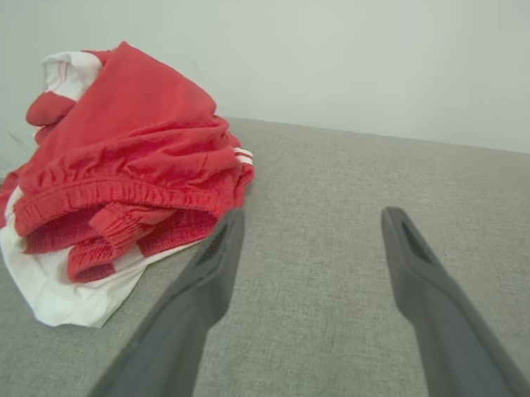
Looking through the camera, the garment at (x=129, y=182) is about 22.3 cm away.
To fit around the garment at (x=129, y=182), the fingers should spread 20.3 cm.
